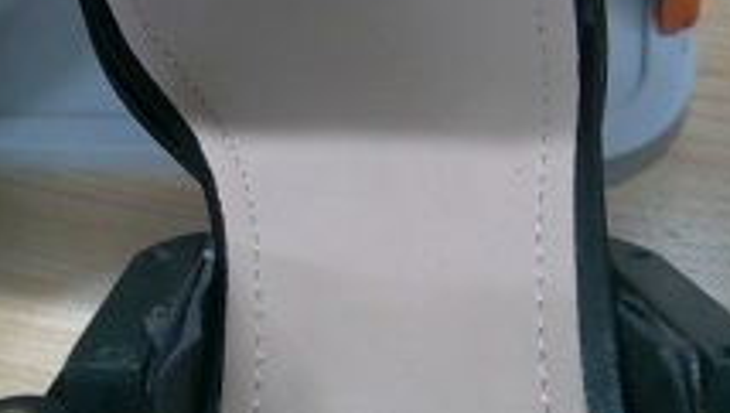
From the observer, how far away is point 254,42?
95 mm

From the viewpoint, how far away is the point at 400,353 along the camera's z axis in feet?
0.260

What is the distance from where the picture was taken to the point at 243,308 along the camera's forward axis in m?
0.081

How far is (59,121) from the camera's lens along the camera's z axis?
19.5 centimetres

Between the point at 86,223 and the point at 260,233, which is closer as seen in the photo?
the point at 260,233

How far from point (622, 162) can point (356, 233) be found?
88 millimetres

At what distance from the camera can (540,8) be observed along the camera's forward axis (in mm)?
91

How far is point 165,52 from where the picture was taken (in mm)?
95

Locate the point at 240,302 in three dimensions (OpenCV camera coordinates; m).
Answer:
(-0.014, 0.011, 0.081)

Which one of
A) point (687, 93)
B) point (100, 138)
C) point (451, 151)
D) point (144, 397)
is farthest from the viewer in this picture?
point (100, 138)

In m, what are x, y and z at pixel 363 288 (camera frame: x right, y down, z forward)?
(0.000, 0.009, 0.082)

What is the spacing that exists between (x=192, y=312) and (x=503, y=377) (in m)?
0.034

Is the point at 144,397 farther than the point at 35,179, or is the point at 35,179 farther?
the point at 35,179

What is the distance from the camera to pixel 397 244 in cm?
8.4

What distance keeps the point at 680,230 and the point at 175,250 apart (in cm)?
10.8

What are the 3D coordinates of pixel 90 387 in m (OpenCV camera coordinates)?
(-0.025, 0.016, 0.066)

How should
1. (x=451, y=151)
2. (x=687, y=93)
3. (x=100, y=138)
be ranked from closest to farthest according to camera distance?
(x=451, y=151), (x=687, y=93), (x=100, y=138)

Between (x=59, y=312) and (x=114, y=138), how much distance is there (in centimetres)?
4.6

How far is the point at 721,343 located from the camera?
7.1 centimetres

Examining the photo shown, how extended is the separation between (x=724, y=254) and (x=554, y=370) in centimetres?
8.7

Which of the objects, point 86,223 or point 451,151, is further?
point 86,223

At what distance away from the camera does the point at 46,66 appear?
0.204 metres
